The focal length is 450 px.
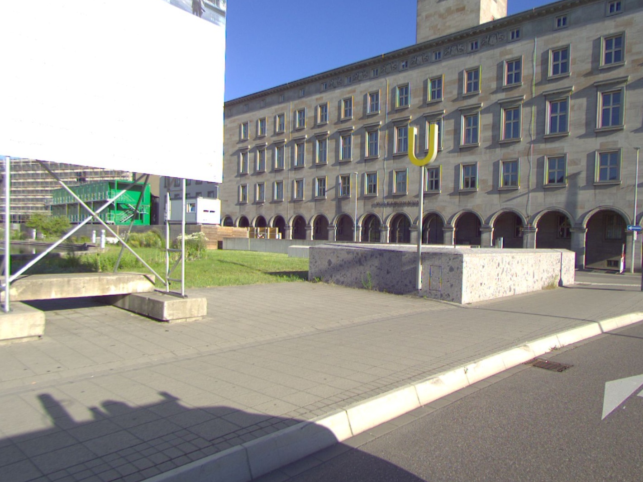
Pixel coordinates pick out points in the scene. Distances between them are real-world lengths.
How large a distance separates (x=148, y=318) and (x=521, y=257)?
11.4 metres

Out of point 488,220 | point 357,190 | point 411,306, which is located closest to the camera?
point 411,306

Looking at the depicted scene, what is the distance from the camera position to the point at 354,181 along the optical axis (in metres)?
48.7

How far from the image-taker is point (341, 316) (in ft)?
27.3

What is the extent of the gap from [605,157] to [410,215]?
55.8 feet

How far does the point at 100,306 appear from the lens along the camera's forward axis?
26.7 ft

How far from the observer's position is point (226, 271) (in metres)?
15.7

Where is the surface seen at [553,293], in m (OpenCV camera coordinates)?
(7.18, 1.56, 13.94)

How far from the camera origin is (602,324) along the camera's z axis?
8.42m

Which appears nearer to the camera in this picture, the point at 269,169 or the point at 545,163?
the point at 545,163

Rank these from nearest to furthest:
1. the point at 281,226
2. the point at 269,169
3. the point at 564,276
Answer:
the point at 564,276
the point at 269,169
the point at 281,226

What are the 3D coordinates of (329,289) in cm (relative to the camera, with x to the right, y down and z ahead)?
(20, 127, 1228)

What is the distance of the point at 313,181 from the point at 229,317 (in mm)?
45825

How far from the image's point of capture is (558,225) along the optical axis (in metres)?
38.5

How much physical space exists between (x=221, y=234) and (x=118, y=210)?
2312cm

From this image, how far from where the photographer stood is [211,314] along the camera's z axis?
25.8ft

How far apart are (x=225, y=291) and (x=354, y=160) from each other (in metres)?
39.5

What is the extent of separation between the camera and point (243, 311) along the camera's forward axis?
27.5 ft

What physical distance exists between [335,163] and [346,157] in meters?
1.77

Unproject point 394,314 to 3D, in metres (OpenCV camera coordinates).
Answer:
(1.46, 1.42, 8.94)

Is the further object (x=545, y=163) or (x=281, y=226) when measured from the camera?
(x=281, y=226)

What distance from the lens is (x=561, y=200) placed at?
35152mm

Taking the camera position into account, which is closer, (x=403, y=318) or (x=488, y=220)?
(x=403, y=318)
